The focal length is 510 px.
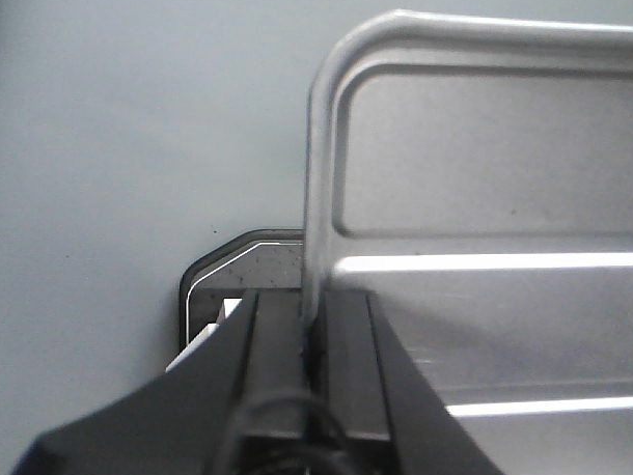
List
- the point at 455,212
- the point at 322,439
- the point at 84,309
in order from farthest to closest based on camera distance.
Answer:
the point at 84,309 > the point at 455,212 > the point at 322,439

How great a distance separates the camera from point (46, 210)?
863mm

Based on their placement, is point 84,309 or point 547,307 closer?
point 547,307

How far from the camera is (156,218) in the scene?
0.918 meters

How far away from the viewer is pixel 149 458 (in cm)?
6.2

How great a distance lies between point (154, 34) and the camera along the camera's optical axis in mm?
837

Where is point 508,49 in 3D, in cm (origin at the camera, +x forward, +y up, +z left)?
(12.2, 4.5, -4.6)

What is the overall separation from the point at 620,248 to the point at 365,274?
7.4 centimetres

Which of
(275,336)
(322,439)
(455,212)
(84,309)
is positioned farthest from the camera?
(84,309)

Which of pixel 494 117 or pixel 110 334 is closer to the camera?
pixel 494 117

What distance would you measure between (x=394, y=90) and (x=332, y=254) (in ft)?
0.135

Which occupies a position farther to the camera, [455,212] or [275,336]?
[455,212]

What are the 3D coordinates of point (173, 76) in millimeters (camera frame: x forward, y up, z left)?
(900, 289, 255)

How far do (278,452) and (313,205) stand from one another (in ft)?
0.191

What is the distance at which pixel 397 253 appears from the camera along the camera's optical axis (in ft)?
0.431

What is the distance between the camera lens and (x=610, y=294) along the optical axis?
146 millimetres

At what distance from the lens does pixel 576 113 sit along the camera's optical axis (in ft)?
0.420

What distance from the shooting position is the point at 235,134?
0.920m

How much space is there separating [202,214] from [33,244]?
0.957 ft

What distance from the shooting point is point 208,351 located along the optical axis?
0.092 metres

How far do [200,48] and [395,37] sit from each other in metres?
0.833

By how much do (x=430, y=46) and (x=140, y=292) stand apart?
0.883m

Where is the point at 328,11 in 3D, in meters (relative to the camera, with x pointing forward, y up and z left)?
(0.944, 0.421, -0.023)
